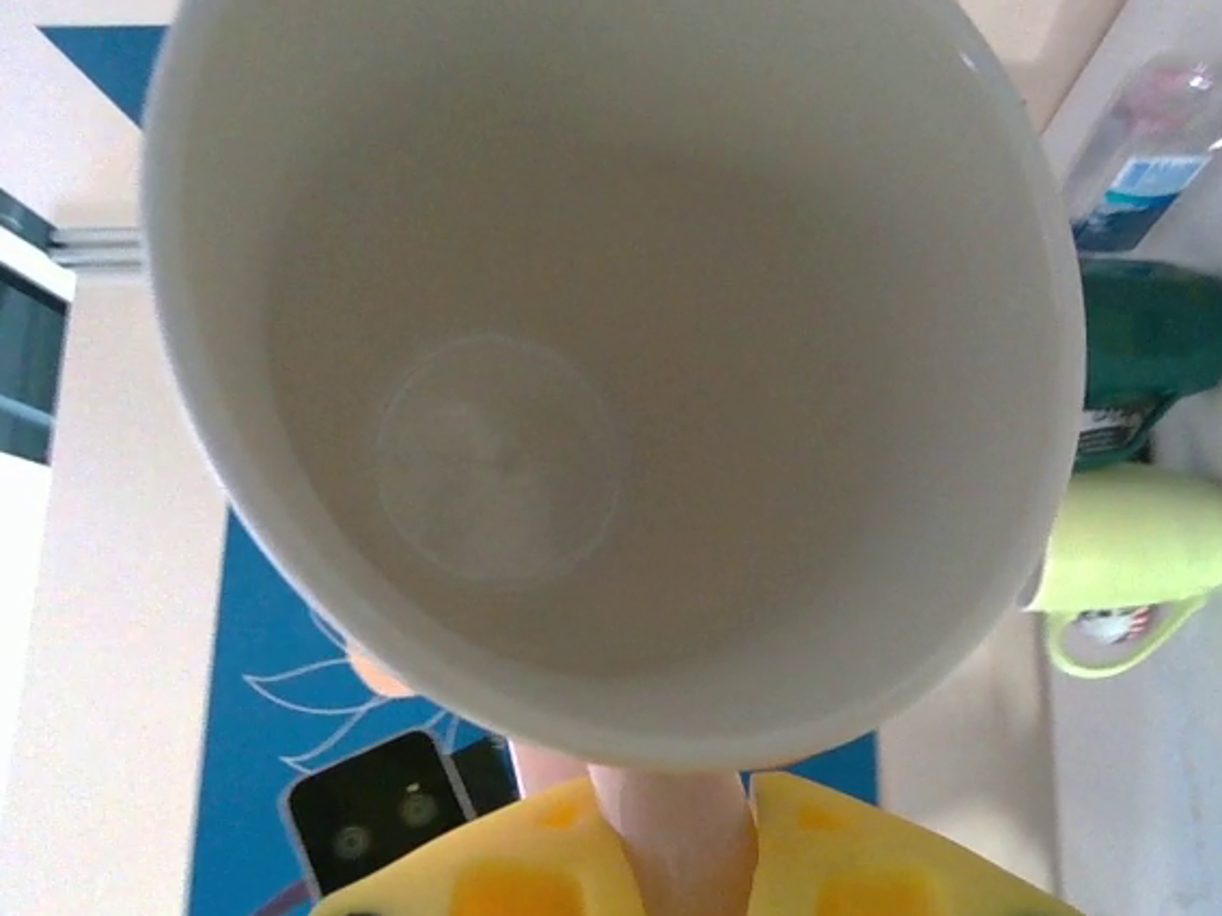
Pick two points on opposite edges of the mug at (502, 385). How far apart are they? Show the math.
Actual span ≈ 7.6 cm
Edges: (177, 385), (1082, 385)
Apparent span = 1082 - 177 = 905 px
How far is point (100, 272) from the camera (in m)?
0.863
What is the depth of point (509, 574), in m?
0.138
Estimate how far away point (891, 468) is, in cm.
10.1
